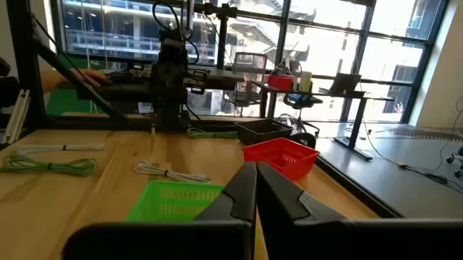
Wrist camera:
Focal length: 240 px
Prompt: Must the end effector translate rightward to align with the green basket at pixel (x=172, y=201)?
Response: Nope.

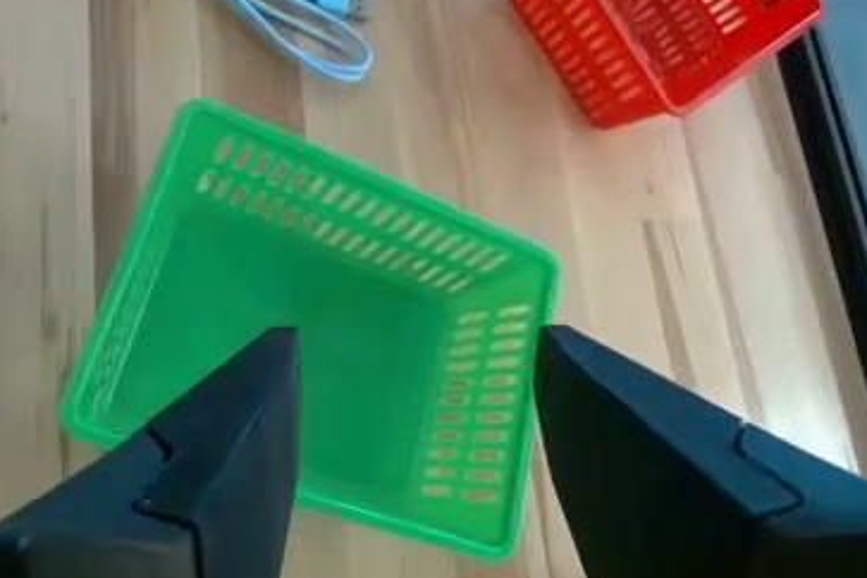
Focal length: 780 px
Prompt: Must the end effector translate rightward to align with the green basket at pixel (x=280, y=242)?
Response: Nope.

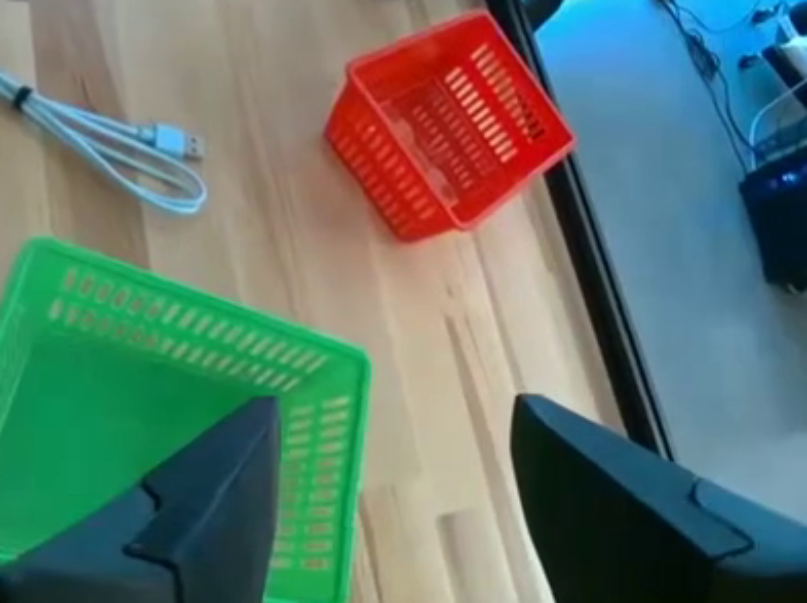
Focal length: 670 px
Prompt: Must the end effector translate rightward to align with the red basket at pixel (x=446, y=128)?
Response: Yep.

